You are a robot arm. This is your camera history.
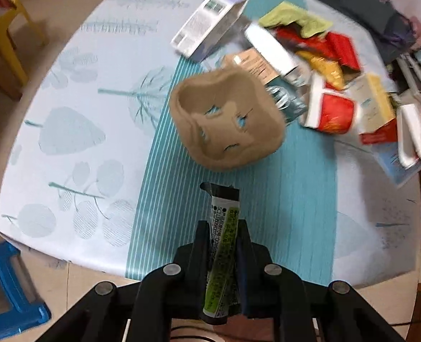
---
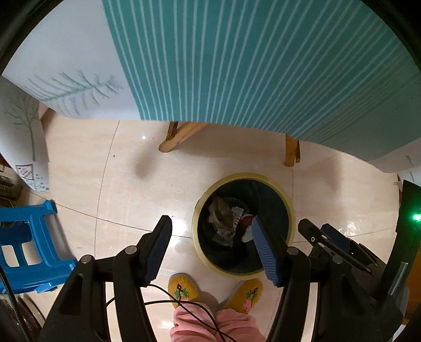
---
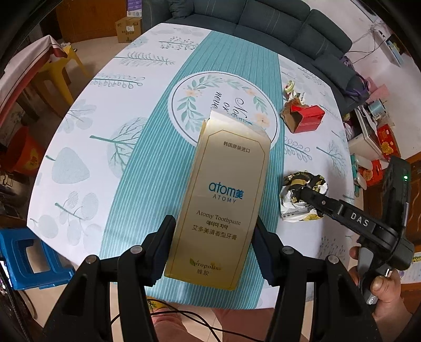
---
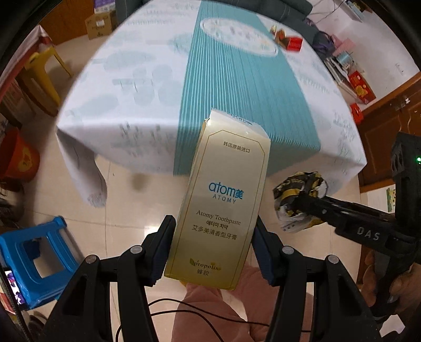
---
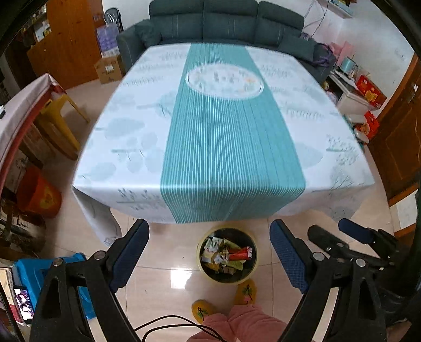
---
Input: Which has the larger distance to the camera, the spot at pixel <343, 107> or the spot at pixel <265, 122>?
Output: The farther one is the spot at pixel <343, 107>.
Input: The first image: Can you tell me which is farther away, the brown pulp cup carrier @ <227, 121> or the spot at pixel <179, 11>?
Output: The spot at pixel <179, 11> lies farther out.
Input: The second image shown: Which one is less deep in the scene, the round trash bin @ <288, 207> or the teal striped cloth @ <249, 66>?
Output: The teal striped cloth.
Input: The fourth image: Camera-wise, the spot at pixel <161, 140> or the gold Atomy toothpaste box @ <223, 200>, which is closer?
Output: It's the gold Atomy toothpaste box @ <223, 200>.
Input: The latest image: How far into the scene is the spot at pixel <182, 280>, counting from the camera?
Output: The depth is 27.4 in.
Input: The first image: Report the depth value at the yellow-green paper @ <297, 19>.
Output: 10.3 in from the camera.
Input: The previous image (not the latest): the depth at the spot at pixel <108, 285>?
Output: The spot at pixel <108, 285> sits about 2.4 in away.
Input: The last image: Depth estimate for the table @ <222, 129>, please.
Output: Approximately 11.5 in.
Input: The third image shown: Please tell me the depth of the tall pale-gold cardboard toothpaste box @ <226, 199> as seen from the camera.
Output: The tall pale-gold cardboard toothpaste box @ <226, 199> sits about 4.0 in away.
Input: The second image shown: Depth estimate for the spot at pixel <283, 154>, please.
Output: It's about 25.3 in away.
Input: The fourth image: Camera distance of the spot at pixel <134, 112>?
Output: I'd say 6.8 in.
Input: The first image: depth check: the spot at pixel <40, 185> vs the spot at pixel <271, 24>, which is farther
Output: The spot at pixel <271, 24> is the farther one.
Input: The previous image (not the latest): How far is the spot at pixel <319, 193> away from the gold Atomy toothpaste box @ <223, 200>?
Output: I'd say 5.5 in.
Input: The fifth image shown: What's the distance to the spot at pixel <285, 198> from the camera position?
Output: It's roughly 10.6 in from the lens.
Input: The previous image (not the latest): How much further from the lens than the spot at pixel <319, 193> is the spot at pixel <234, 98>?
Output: Estimated 1.9 in.
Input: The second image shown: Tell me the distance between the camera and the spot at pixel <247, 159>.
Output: It's 24.4 in away.
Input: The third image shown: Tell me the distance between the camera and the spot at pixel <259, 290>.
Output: It's about 7.3 in away.
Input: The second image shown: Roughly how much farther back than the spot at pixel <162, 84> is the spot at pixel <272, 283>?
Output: by 17.8 in
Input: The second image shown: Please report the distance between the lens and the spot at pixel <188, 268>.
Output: The camera is 20.5 in from the spot at pixel <188, 268>.
